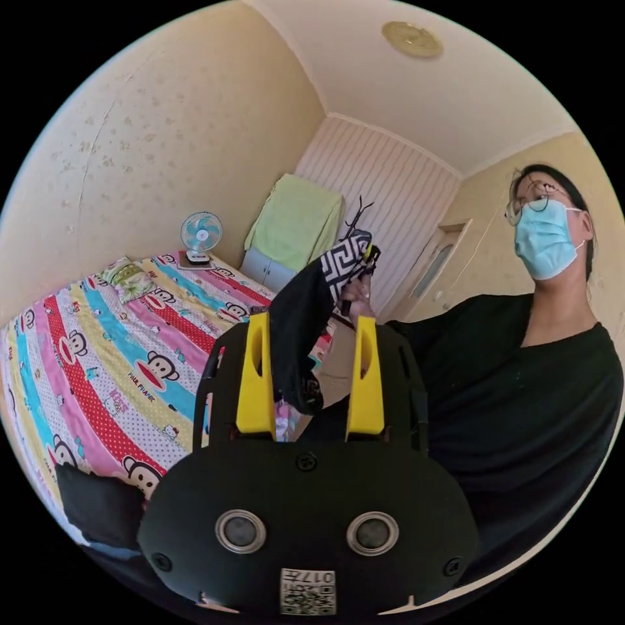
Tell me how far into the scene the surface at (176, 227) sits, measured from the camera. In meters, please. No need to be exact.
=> around 1.1 m
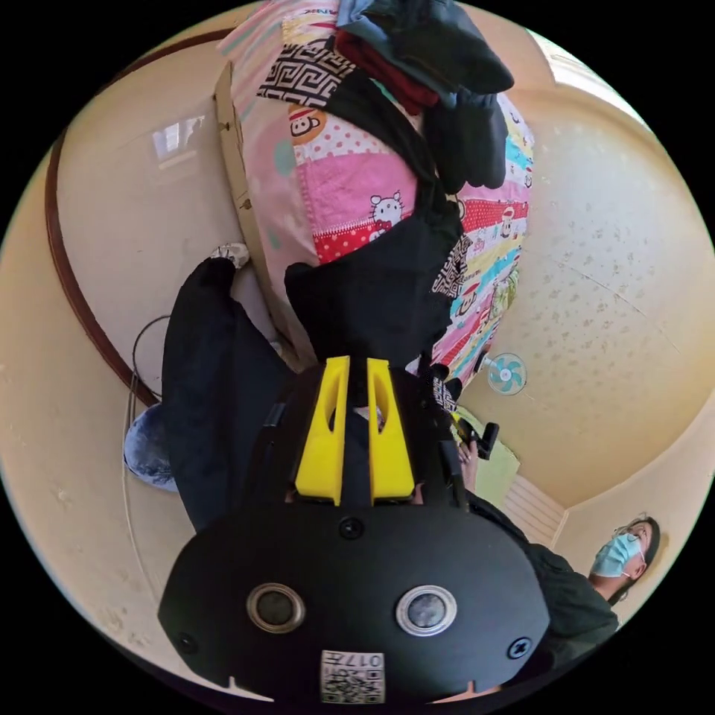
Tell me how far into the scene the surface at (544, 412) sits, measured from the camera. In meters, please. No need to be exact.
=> around 1.5 m
